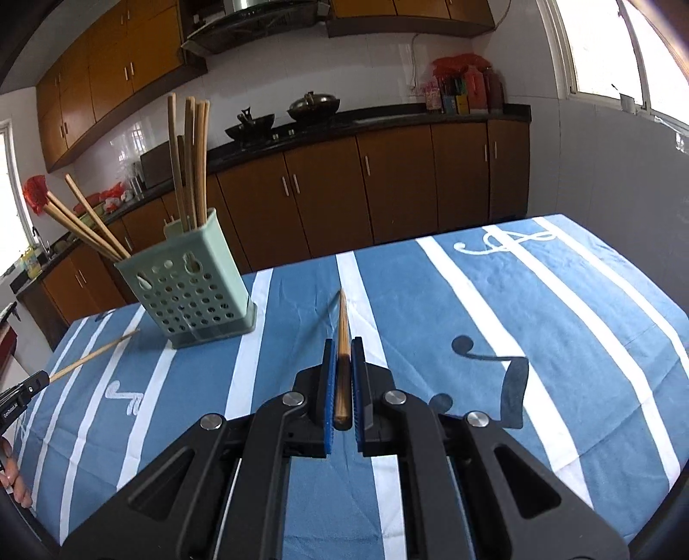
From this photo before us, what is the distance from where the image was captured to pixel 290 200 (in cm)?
133.9

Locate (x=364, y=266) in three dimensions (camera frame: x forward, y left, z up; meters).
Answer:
(0.376, -0.029, 0.020)

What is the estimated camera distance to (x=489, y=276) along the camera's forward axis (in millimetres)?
308

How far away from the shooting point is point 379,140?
121.5cm

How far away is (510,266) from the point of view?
0.314 m

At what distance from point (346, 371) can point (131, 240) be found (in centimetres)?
181.9

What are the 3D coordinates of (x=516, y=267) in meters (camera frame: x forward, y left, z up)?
(0.311, -0.237, 0.017)

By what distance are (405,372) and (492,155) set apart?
158.0 centimetres

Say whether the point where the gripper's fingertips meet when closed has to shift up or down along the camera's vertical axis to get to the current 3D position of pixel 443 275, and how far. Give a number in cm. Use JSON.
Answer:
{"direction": "up", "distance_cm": 4.3}

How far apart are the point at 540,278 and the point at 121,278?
2.181 meters

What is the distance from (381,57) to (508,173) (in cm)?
117.5

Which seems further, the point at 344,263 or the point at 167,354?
the point at 344,263

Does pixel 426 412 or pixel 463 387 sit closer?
pixel 426 412

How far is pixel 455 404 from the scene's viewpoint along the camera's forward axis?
0.185 meters

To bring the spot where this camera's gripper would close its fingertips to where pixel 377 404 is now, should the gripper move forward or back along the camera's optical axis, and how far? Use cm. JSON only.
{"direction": "back", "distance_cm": 5.6}

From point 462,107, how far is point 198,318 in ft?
6.278

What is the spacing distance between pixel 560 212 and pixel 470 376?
1639 millimetres

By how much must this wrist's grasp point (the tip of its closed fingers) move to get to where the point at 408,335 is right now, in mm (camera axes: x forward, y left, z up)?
(128, -63, -19)

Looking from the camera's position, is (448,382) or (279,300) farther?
(279,300)

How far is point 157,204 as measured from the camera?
1.210 metres

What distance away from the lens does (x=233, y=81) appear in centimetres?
133.4

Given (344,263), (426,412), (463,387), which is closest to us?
(426,412)

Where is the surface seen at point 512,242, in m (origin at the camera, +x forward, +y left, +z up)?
(0.360, -0.267, 0.060)

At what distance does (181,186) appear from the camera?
0.187 metres

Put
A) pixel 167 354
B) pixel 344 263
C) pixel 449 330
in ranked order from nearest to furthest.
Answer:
1. pixel 449 330
2. pixel 167 354
3. pixel 344 263

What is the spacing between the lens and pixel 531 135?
1.200m

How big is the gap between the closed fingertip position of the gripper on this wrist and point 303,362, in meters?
0.138
